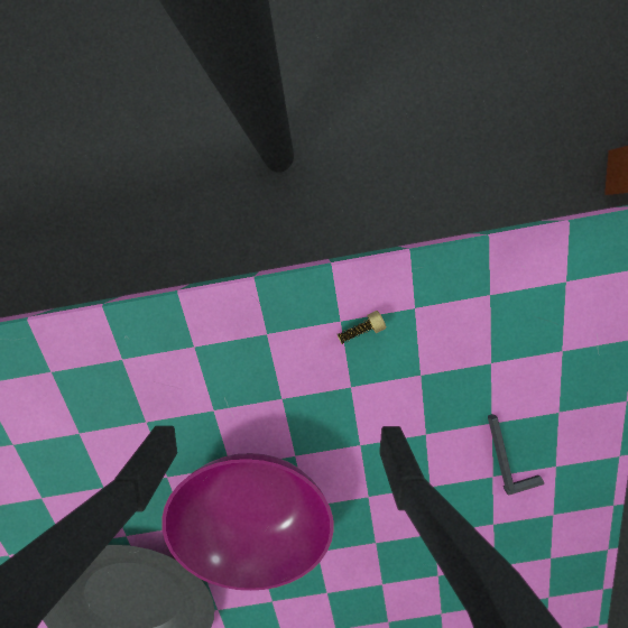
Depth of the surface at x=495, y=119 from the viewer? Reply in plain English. Along the camera's viewing axis, the surface at x=495, y=119 is 880 mm out.
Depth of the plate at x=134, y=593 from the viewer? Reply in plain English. Along the camera's viewing axis, the plate at x=134, y=593 is 309 mm out.
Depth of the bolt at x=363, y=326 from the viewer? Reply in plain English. Along the camera's viewing axis, the bolt at x=363, y=326 is 229 mm out.
